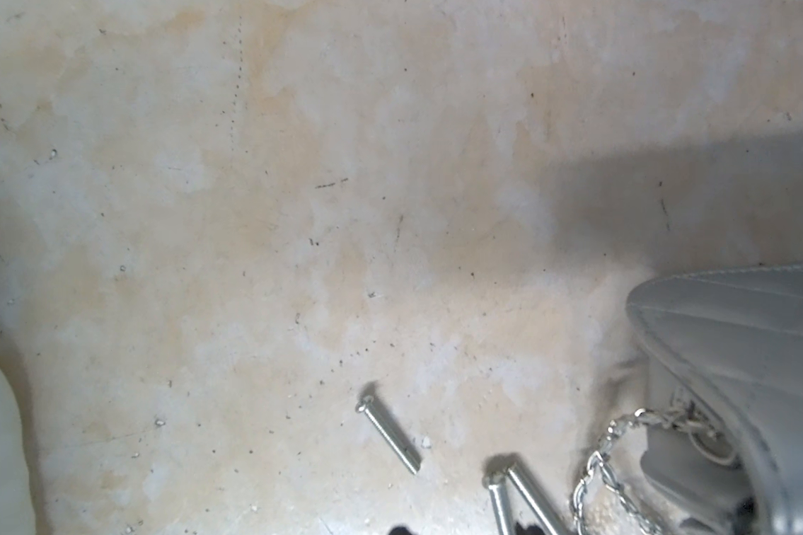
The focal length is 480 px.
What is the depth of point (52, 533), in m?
0.18
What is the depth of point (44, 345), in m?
0.18
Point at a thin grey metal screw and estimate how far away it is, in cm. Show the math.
Position in the image: (372, 405)
Endpoints: (361, 397), (419, 464)
Apparent span = sqrt((419 - 361)^2 + (464 - 397)^2) = 89 px
Physical span: about 3.3 cm
Distance from the camera = focal length * physical span / apparent span = 480 * 3.3 / 89 = 17.8 cm
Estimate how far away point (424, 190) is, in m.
0.18
